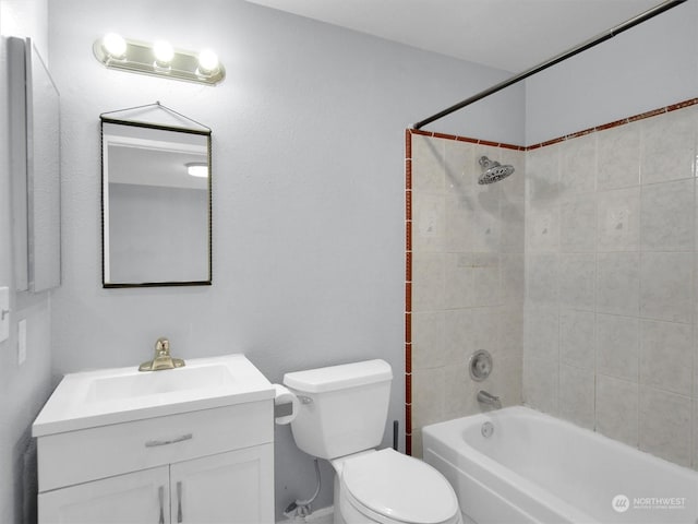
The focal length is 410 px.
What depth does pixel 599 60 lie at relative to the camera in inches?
84.4

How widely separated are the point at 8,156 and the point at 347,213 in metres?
1.31

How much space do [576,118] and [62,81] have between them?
2453 mm

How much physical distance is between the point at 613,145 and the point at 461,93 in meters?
0.84

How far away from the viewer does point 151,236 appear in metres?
1.65

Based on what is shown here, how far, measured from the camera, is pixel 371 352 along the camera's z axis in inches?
83.0

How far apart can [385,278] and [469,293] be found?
1.82 ft

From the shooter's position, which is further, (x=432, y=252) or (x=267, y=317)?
(x=432, y=252)

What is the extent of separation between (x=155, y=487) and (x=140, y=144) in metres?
1.25

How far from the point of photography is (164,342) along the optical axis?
1635 mm

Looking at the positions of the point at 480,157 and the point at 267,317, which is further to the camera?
the point at 480,157

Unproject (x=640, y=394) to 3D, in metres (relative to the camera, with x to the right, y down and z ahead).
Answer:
(1.39, 0.63, 1.93)

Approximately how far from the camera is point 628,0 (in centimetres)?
179

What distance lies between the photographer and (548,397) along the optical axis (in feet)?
7.88

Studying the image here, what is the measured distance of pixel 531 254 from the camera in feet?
8.21

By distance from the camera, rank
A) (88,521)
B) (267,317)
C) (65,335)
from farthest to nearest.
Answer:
(267,317), (65,335), (88,521)

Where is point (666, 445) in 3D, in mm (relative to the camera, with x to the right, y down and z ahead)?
(1435, 829, 1832)

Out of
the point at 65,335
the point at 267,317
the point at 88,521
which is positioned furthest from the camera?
the point at 267,317

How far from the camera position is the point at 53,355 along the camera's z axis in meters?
1.53

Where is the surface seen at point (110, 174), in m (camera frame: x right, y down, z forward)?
(-0.93, -0.34, 1.59)

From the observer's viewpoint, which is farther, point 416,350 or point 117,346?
point 416,350

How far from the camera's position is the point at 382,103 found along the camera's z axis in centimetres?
211

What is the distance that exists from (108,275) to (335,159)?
43.8 inches
